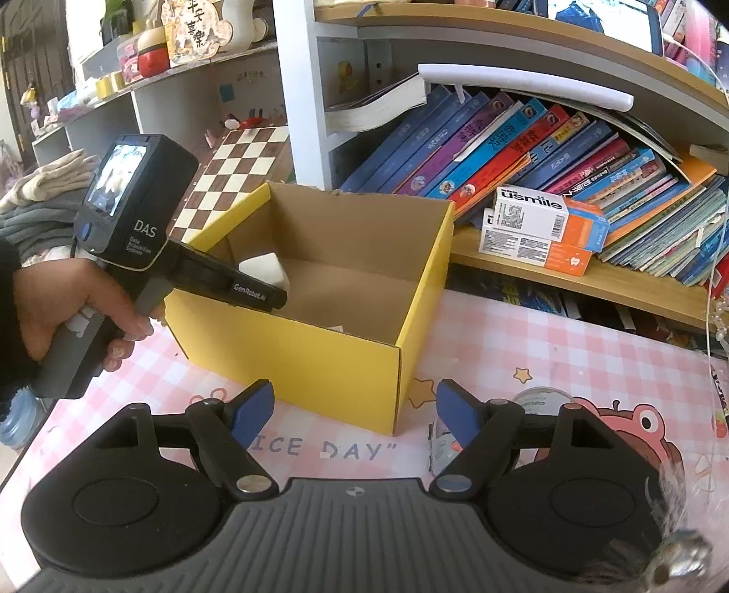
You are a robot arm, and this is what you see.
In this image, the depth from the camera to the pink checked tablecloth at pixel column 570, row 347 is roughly 0.33 metres.
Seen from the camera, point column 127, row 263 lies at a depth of 0.15 metres.
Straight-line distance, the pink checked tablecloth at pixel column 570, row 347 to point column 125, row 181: 0.43 metres.
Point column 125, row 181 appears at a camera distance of 0.14 metres.
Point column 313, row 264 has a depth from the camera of 0.47 metres.
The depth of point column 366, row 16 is 0.25 metres.
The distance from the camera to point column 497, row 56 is 0.41 metres.
